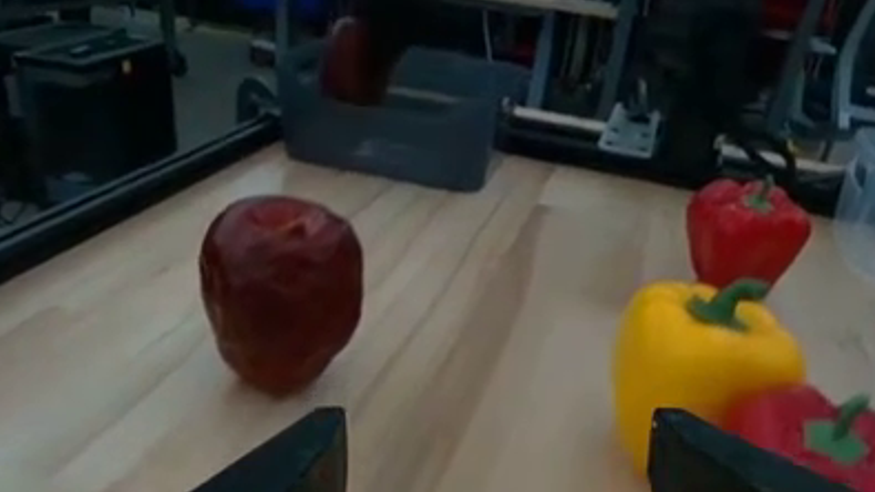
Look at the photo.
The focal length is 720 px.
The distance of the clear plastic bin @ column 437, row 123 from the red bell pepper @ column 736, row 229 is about 24 cm.
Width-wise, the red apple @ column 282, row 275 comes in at 7 cm.
